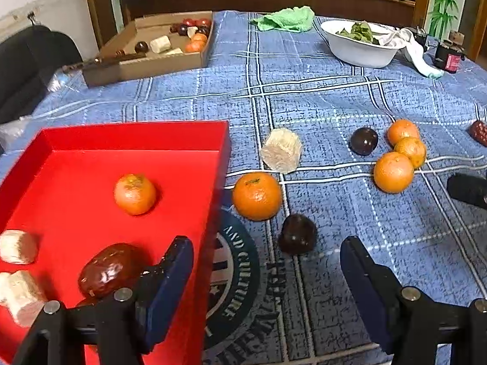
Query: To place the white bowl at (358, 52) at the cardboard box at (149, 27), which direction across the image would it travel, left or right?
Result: left
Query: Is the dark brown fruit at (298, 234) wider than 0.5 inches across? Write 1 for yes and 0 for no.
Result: 1
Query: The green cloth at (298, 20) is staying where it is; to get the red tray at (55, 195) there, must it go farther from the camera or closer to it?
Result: farther
